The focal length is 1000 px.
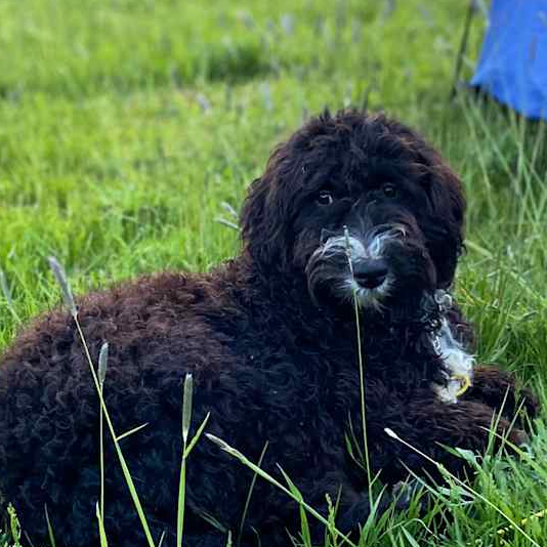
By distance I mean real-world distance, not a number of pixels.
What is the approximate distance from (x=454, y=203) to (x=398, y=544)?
92cm

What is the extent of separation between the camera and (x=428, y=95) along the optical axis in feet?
18.4

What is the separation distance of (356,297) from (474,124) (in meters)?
2.86

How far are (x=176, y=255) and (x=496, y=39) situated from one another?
2.89 metres

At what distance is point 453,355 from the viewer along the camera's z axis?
9.32 feet

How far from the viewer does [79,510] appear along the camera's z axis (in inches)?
88.5

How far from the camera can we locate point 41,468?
7.41 ft

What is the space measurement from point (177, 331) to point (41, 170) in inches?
101

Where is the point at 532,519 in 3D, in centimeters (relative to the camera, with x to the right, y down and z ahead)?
(55, 52, 219)

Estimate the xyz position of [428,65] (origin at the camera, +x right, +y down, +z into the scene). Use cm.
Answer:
(98, -133, 628)

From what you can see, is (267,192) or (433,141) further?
(433,141)

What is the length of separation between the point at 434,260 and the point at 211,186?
168 cm

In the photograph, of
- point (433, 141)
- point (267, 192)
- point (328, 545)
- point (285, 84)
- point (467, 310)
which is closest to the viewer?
point (328, 545)

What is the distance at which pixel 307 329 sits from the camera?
2566mm

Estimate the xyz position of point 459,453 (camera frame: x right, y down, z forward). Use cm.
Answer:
(42, 41, 231)

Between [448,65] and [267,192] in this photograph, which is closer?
[267,192]

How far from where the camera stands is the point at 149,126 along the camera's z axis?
17.6ft

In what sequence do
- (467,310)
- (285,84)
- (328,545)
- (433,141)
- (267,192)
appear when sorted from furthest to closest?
1. (285,84)
2. (433,141)
3. (467,310)
4. (267,192)
5. (328,545)

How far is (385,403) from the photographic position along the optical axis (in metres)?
2.58

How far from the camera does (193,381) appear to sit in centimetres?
214

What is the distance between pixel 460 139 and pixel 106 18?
4057 mm

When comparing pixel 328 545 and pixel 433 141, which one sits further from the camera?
pixel 433 141

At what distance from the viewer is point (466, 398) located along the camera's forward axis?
9.27ft
